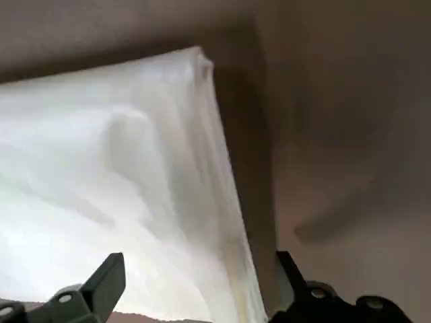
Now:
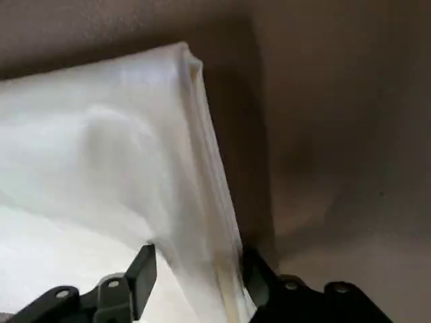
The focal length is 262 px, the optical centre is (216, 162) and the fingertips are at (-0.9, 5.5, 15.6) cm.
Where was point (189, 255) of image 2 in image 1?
[196, 237]
